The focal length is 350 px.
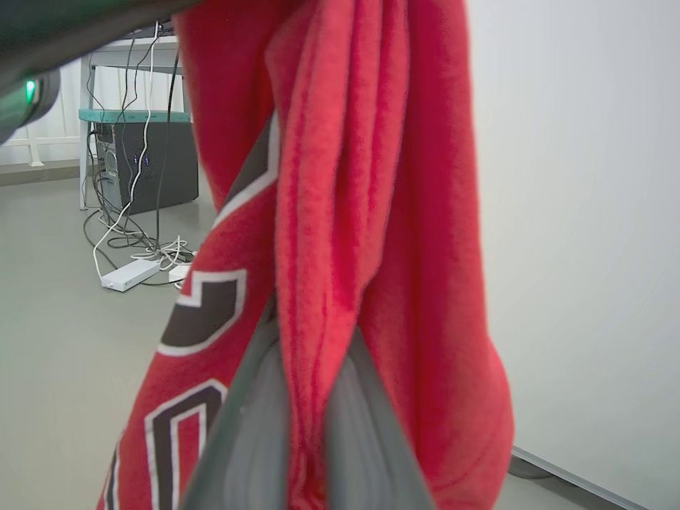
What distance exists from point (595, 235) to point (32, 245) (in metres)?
1.818

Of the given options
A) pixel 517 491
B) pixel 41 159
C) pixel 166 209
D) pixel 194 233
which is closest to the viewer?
pixel 517 491

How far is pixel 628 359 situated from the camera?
544mm

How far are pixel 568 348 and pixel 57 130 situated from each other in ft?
9.659

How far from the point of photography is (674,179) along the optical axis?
46.1 centimetres

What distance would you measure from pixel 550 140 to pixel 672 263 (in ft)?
0.759

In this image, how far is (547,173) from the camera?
0.529 metres

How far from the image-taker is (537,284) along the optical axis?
0.579 meters

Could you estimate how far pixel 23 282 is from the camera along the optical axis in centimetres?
106.0

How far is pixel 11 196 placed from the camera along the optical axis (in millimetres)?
1813

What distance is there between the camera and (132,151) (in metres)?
1.602

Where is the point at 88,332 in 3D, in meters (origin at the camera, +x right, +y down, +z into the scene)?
(-0.693, 0.214, 0.893)

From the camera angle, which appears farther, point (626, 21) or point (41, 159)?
point (41, 159)

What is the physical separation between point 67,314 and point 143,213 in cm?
93.7

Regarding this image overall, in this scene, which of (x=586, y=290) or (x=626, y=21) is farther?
(x=586, y=290)

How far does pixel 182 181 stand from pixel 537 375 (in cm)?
204.0

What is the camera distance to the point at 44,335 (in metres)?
0.853

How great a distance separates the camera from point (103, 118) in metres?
1.451

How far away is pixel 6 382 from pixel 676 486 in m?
1.298

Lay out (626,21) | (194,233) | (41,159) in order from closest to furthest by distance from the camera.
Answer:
(626,21) < (194,233) < (41,159)

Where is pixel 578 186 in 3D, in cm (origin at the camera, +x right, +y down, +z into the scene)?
(33.8, -9.7, 51.5)

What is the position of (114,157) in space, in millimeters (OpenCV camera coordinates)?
(-1075, -463, 1550)
